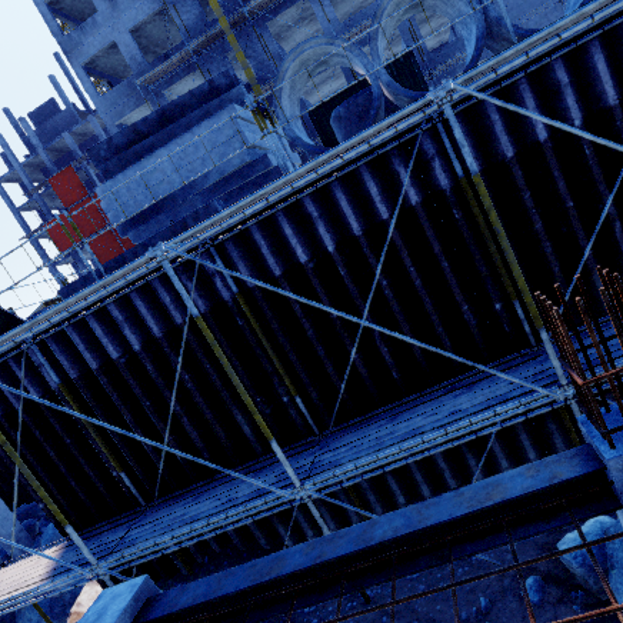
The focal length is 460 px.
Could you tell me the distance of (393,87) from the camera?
23.3 feet

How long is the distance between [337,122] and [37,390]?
8.18 meters

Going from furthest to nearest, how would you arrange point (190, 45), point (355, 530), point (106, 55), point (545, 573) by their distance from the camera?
point (106, 55)
point (190, 45)
point (545, 573)
point (355, 530)

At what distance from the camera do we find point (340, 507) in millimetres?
8782

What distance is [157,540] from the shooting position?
7555 mm

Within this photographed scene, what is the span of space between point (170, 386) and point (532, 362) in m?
6.34

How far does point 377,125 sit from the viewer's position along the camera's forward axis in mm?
5268

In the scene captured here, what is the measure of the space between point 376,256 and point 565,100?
344cm

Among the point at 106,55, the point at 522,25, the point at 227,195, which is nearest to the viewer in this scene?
the point at 227,195

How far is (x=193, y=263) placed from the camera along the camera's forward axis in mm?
8125

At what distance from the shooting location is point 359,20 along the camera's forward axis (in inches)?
1091

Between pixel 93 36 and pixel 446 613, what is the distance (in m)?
36.7

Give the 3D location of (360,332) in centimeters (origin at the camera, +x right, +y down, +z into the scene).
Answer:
(86, 36, 757)

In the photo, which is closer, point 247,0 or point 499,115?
point 499,115

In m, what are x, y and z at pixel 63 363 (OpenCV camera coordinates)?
(-4.55, 1.00, 9.03)

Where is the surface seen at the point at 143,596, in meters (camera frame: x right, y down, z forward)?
(-1.63, 2.82, 4.61)

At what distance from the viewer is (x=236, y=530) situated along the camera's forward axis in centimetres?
930

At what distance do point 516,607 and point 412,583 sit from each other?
1.71 meters

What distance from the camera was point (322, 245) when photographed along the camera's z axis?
7486mm

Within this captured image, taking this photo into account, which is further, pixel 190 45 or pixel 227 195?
pixel 190 45

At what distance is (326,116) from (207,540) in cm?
2151

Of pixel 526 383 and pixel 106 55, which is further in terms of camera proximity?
pixel 106 55

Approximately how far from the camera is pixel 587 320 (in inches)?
108
